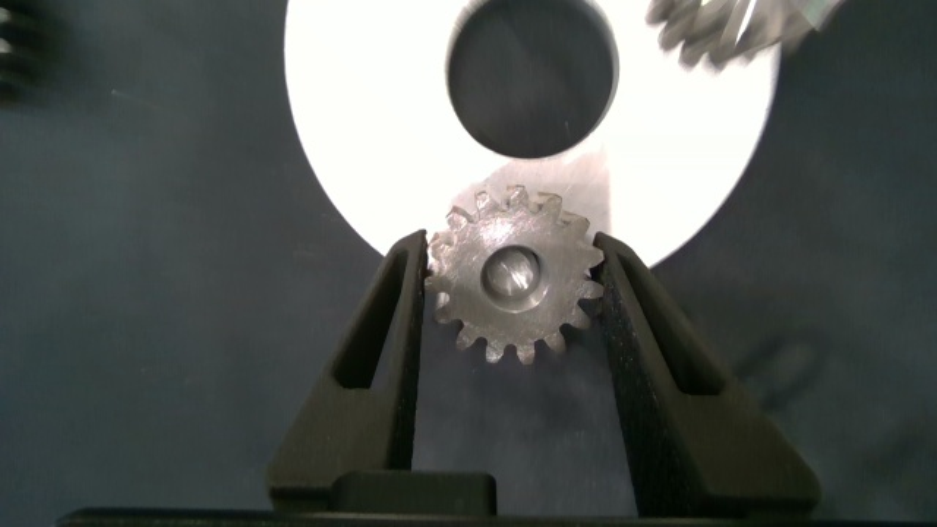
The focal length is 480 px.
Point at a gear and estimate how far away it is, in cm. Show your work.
Position in the image: (513, 256)
Edge pixels: (512, 345), (518, 186)
Size in the image = sqrt((518 - 512)**2 + (345 - 186)**2) = 159 px
Actual size ~ 3.8 cm
Distance = focal length * actual size / size in the image = 480 * 3.8 / 159 = 11.5 cm
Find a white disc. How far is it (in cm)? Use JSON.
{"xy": [646, 177], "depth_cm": 14.1}
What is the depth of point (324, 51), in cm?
13.8
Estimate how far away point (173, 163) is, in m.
0.151
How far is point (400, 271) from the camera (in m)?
0.112
